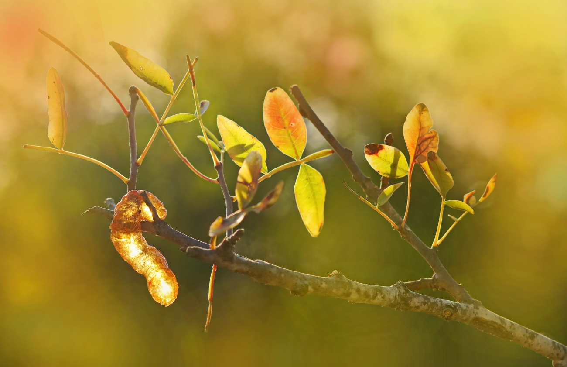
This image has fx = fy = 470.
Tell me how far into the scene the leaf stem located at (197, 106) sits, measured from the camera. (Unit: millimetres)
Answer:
Depth: 198 mm.
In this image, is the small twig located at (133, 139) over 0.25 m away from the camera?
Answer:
no
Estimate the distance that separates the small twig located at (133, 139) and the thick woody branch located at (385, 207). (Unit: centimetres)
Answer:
The distance is about 11.5 cm.
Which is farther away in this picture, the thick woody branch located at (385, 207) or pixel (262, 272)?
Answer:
My answer is the thick woody branch located at (385, 207).
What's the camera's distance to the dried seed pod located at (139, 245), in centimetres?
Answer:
I'd say 19.1 cm.
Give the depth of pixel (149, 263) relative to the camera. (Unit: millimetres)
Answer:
190 mm or so.
